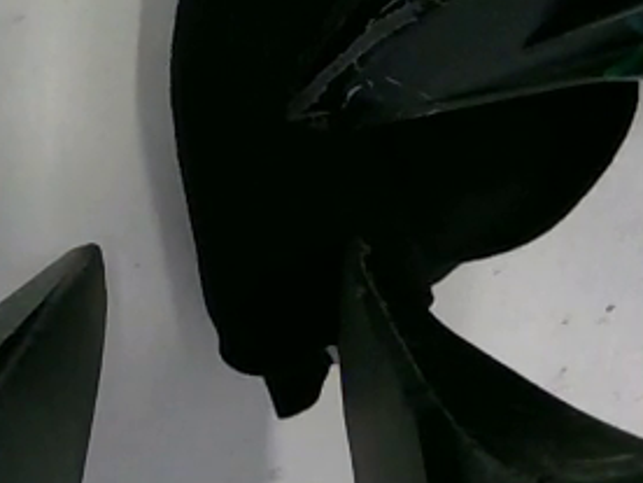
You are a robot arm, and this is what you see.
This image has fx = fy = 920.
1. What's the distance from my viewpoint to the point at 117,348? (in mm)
171 mm
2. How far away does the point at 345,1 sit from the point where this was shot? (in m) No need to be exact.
0.13 m
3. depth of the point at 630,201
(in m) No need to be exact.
0.19 m
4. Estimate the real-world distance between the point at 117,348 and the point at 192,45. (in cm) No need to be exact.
6 cm
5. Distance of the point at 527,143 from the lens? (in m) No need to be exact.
0.16 m
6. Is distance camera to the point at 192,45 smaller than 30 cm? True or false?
true
